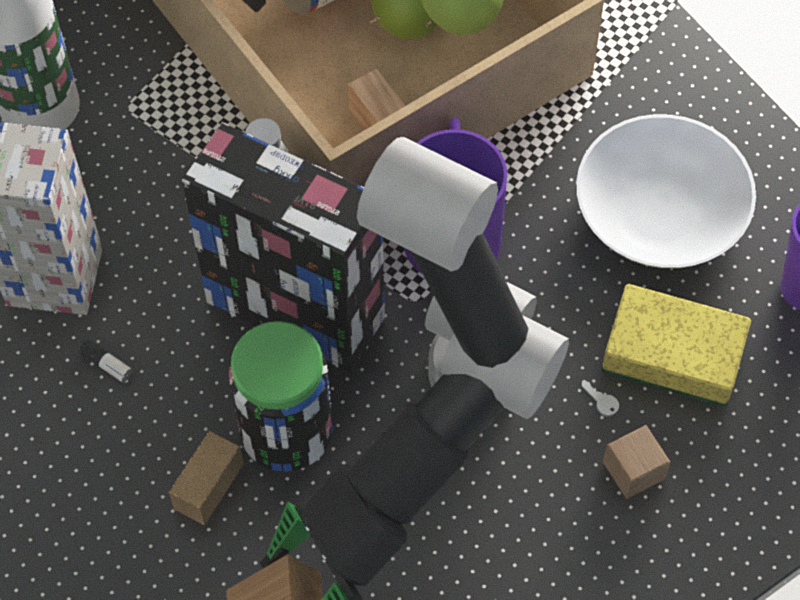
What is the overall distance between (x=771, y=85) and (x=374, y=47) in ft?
3.57

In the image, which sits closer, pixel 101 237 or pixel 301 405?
pixel 301 405

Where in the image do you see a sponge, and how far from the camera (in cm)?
(676, 345), 160.2 cm

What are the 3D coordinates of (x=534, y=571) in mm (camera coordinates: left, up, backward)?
(-112, -227, -1546)

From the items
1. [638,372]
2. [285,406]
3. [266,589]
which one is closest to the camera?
[266,589]

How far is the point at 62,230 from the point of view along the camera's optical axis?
153.8 cm

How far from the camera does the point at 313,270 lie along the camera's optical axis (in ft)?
4.91

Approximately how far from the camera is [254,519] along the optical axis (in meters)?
1.57

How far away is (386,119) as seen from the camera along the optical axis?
161.4 centimetres

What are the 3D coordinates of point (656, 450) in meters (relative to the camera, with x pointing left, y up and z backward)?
(-0.216, -0.127, -1.554)

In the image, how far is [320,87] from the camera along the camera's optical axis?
5.810 ft

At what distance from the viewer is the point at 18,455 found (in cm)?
159.7

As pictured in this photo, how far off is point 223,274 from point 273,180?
0.482 ft

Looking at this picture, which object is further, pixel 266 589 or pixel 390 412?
pixel 390 412

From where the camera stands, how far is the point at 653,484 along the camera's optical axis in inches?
62.16

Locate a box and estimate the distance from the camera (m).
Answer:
[285,243], 1.480 m

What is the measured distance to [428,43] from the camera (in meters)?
1.79

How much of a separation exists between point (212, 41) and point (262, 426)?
0.41 m

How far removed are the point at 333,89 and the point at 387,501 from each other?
56.7 cm
